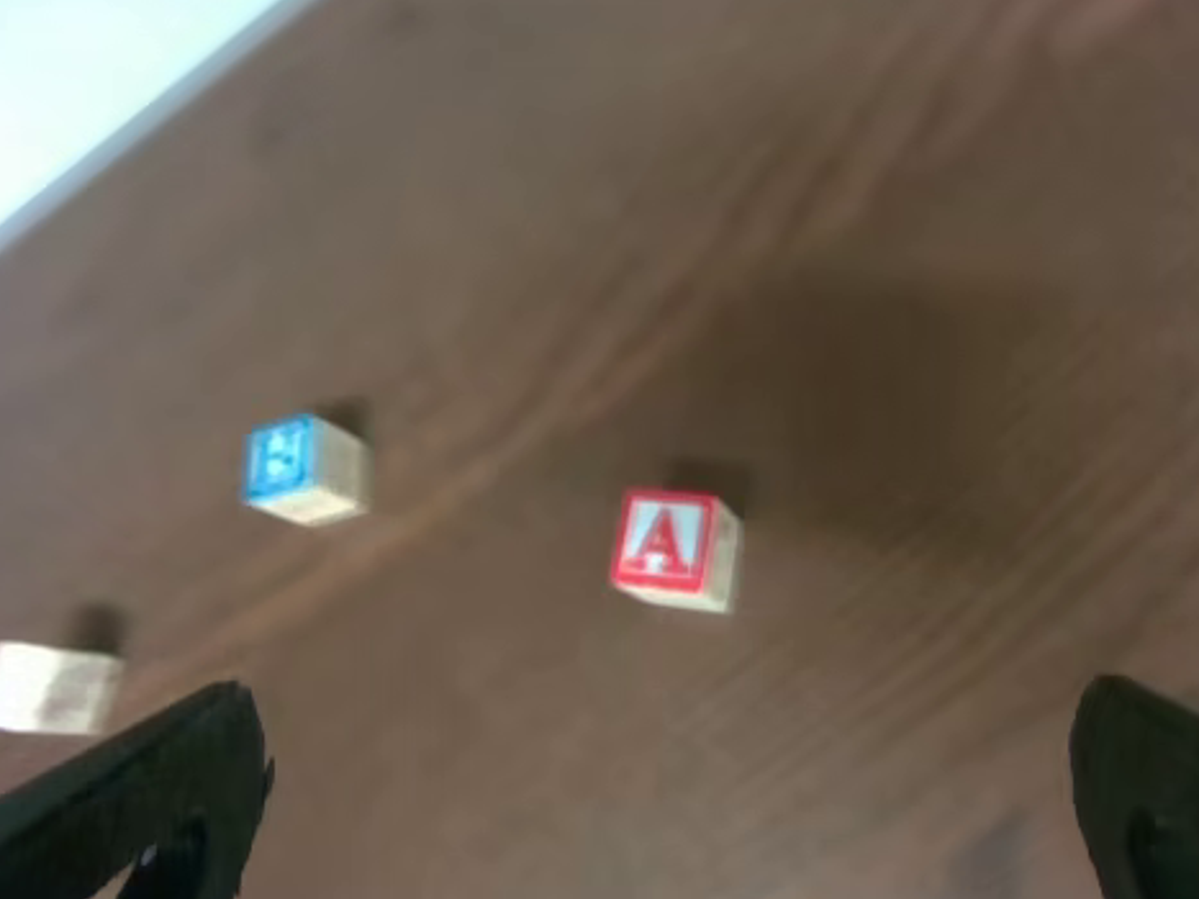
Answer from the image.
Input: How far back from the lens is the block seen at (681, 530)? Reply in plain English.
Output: Relative to the camera, the block seen at (681, 530) sits at a depth of 9.7 inches.
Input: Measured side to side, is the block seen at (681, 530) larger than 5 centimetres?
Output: No
